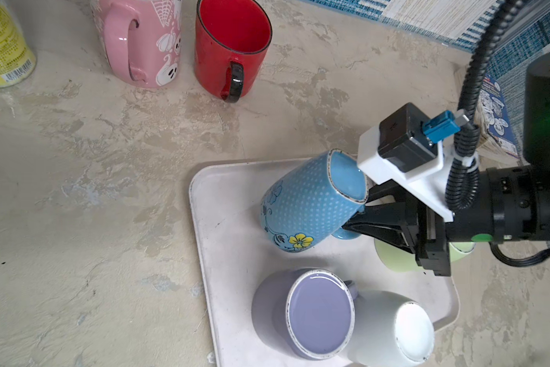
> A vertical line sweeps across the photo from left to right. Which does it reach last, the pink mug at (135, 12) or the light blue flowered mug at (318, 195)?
The light blue flowered mug
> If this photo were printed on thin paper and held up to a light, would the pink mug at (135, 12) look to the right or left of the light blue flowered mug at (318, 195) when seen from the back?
Right
